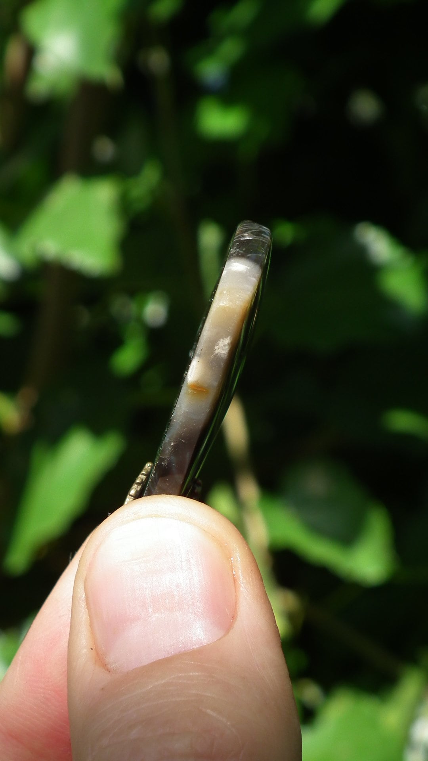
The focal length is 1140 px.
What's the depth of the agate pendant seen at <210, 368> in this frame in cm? 10.8
